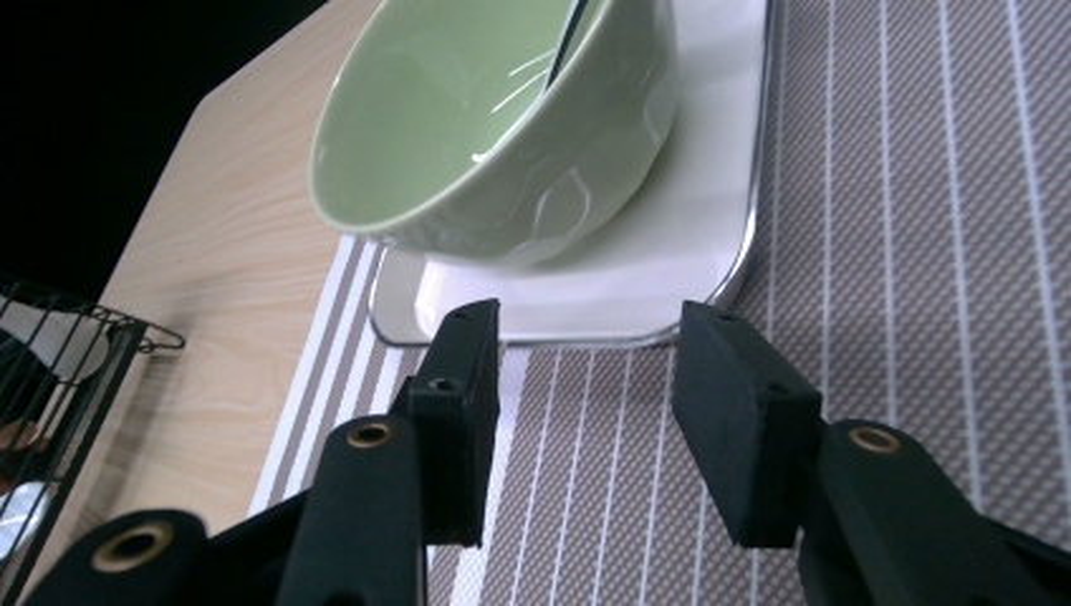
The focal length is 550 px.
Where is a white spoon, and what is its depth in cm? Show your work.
Location: (61, 334)
Opposite edges: (44, 364), (57, 310)
Span in pixels = √((57 − 44)² + (364 − 310)²) = 56 px
Actual span ≈ 3.8 cm
Depth = focal length × actual span ÷ span in pixels = 550 × 3.8 ÷ 56 = 37.3 cm
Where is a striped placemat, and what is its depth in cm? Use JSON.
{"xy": [905, 294], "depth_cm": 12.0}
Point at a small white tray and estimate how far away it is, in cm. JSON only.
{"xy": [599, 296], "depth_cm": 16.8}
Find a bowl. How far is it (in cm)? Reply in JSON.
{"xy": [463, 137], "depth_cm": 21.3}
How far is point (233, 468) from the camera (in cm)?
27.8
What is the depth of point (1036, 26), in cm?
12.5
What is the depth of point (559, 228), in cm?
14.5
